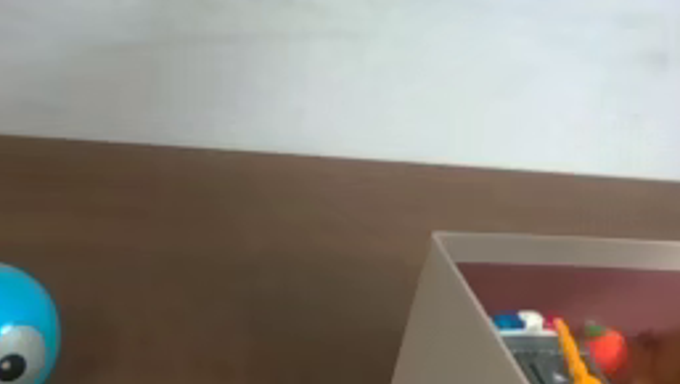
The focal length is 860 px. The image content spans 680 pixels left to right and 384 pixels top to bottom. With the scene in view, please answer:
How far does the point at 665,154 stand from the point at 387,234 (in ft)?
0.937

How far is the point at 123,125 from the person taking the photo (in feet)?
1.982

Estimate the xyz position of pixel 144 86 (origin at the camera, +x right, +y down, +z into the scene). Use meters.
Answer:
(-0.138, -0.074, 0.595)

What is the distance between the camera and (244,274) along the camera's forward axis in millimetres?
478

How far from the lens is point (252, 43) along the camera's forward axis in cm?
60.0

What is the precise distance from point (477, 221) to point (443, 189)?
0.163 ft

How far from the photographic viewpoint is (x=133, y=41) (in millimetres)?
579

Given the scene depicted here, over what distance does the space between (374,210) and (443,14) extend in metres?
0.149

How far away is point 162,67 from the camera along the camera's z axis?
1.944ft

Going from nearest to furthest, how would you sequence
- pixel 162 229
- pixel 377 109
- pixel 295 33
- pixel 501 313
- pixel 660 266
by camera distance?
pixel 501 313 → pixel 660 266 → pixel 162 229 → pixel 295 33 → pixel 377 109

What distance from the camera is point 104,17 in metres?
0.567

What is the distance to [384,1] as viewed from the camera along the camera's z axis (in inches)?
23.97

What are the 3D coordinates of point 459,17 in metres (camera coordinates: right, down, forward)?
(0.081, -0.121, 0.626)

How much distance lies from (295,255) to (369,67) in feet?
0.590

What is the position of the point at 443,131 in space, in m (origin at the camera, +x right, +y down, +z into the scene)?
(0.075, -0.045, 0.664)

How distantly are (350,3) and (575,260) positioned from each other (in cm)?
29.6

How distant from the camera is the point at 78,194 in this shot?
52.6cm

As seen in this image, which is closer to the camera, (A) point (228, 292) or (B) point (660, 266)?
(B) point (660, 266)

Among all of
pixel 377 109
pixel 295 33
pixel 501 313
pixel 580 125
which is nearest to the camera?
pixel 501 313

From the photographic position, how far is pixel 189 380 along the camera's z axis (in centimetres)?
38.7

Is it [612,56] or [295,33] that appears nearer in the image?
[295,33]

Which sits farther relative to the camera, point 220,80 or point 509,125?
point 509,125

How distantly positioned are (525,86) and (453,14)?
0.272 feet
